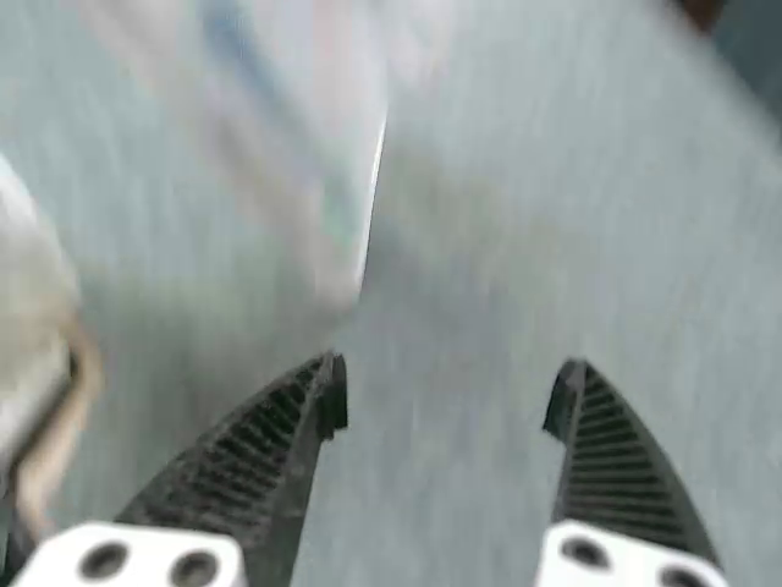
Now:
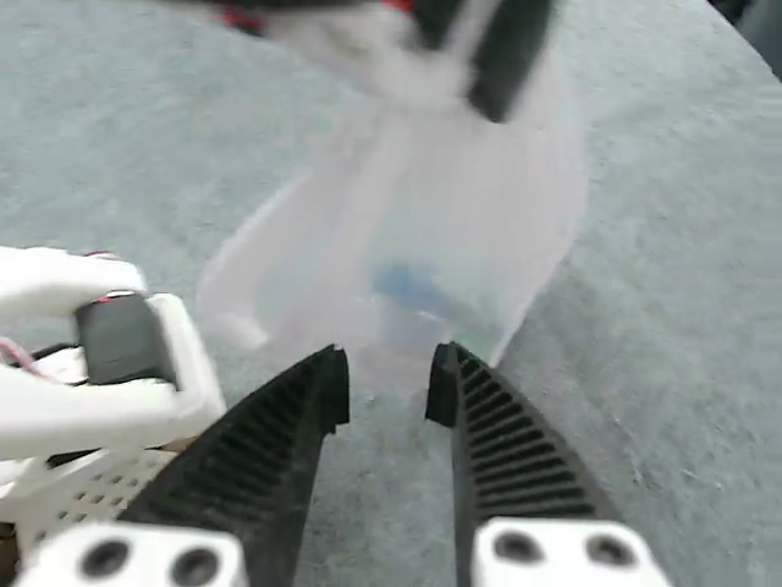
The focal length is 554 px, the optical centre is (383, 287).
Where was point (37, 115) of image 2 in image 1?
out of view
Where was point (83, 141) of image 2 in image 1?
out of view
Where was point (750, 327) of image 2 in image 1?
[574, 157]
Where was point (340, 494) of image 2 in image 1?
[224, 350]
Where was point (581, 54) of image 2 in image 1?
out of view
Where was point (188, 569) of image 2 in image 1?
on the gripper
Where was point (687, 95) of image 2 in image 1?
out of view
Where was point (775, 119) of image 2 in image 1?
out of view
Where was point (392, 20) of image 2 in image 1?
out of view
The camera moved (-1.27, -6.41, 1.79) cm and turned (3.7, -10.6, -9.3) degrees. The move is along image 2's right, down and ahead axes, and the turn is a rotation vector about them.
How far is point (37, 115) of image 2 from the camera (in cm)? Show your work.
In image 1: out of view, so can't triangulate
Depth by eye ≈ 37.8 cm
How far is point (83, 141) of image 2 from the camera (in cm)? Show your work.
In image 1: out of view, so can't triangulate
Depth by eye ≈ 37.2 cm
